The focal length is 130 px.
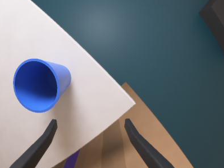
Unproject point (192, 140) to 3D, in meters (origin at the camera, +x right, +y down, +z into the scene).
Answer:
(0.883, 0.582, 1.180)

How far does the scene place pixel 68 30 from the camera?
96.1 cm

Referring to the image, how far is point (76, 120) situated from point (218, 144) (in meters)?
1.910

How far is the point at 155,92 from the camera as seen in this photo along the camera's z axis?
1.072 metres

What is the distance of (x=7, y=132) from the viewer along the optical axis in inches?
9.61

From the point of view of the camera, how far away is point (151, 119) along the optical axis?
0.386 meters

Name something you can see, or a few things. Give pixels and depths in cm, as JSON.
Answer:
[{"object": "cup", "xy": [40, 84], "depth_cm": 19.8}]

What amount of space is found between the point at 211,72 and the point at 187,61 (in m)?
0.329

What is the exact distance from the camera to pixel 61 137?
248 mm

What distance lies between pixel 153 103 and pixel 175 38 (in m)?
0.576

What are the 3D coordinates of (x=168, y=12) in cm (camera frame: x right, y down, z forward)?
(50.6, -60.3, 96.3)

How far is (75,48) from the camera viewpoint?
0.220 meters

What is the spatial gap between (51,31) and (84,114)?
16.7cm

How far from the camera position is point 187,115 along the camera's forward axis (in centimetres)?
112.5

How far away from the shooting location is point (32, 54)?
0.217 m
